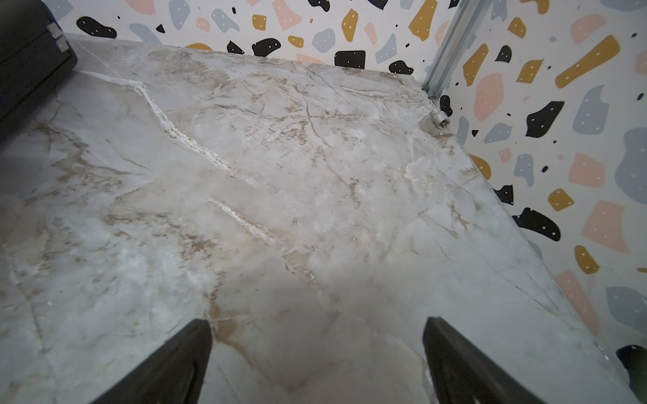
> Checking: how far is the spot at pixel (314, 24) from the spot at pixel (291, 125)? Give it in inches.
8.3 in.
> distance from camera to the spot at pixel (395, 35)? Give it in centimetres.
39.3 cm.
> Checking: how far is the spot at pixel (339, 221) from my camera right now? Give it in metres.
0.202 m.
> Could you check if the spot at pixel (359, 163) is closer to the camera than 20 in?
Yes.
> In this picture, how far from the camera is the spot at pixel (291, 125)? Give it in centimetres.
27.3 cm.
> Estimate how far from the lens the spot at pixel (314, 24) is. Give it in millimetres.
370 mm.
